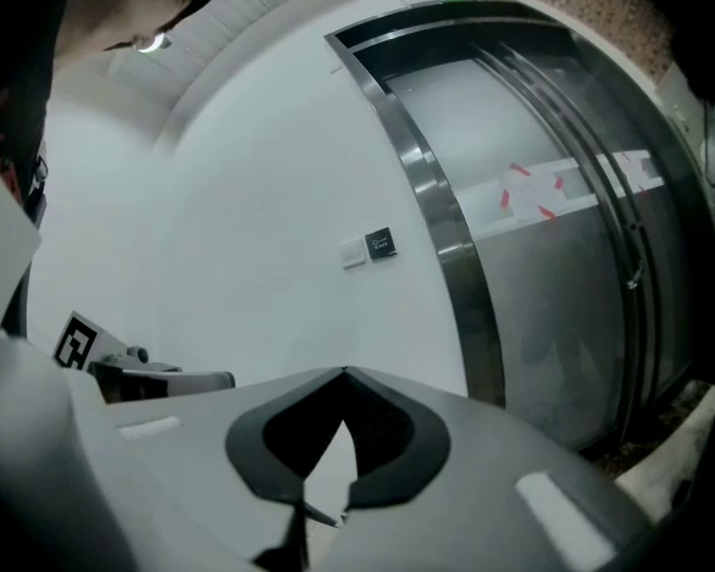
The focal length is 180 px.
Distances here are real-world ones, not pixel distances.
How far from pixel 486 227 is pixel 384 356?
0.579m

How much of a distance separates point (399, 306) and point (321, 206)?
1.506ft

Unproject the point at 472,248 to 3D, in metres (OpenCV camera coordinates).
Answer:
(0.325, -0.104, 0.468)

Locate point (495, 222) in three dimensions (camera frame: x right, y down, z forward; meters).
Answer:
(0.512, -0.228, 0.569)

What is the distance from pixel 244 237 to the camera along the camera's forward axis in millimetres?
786

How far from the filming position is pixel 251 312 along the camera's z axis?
0.766 m

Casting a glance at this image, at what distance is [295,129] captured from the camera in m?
0.703

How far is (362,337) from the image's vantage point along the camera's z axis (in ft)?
1.930

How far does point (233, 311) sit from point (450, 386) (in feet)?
3.177

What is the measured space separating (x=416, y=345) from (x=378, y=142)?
2.353ft

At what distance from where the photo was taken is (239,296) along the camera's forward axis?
79.5 centimetres

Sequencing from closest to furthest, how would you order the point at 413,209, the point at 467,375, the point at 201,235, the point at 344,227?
the point at 467,375
the point at 413,209
the point at 344,227
the point at 201,235

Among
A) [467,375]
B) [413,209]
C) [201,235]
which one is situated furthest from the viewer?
[201,235]

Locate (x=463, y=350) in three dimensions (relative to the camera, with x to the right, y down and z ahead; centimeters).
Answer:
(28.8, 17.8, 45.6)

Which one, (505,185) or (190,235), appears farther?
(190,235)

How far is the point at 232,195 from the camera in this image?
0.823 meters

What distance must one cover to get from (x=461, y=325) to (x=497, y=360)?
15.2 cm

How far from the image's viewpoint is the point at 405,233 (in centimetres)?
54.3

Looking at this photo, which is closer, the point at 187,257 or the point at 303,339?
the point at 303,339

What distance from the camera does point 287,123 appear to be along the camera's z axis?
721mm

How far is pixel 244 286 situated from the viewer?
2.564 ft

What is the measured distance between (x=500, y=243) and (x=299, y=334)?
0.811 metres

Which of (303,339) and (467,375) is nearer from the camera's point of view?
(467,375)
